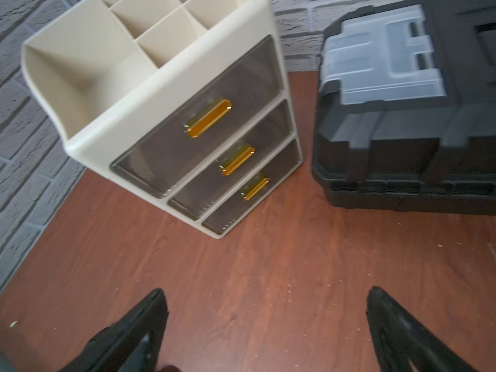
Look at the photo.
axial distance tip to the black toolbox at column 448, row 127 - 105 millimetres
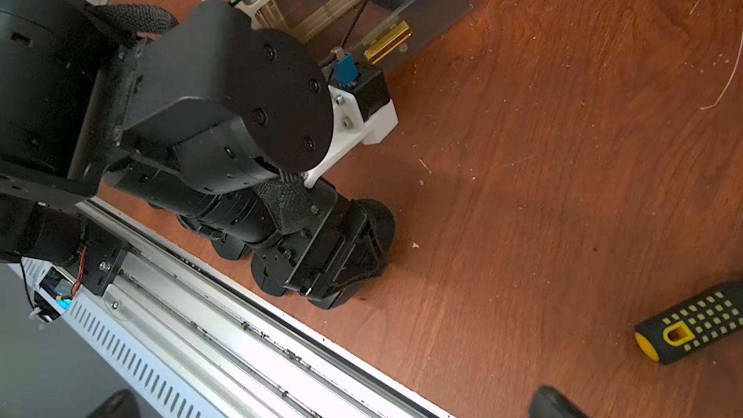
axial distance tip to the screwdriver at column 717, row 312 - 125 millimetres
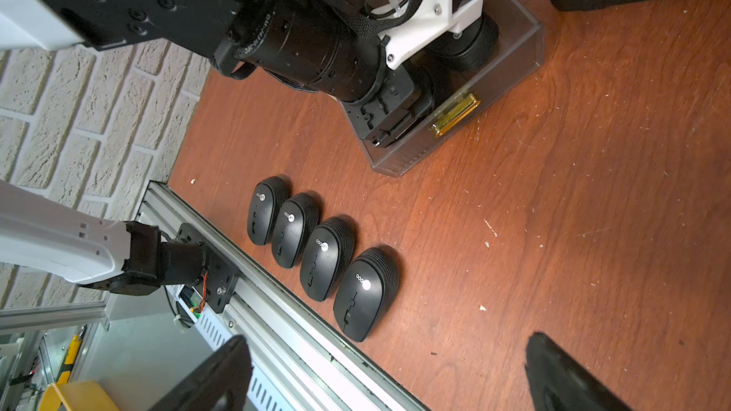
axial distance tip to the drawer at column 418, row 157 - 235 millimetres
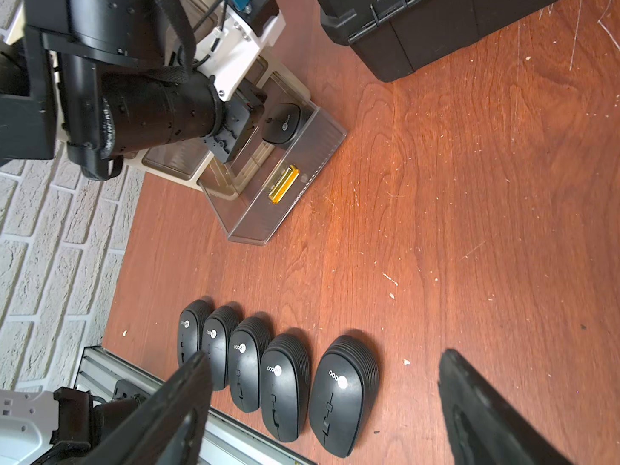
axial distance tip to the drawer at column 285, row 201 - 275 millimetres
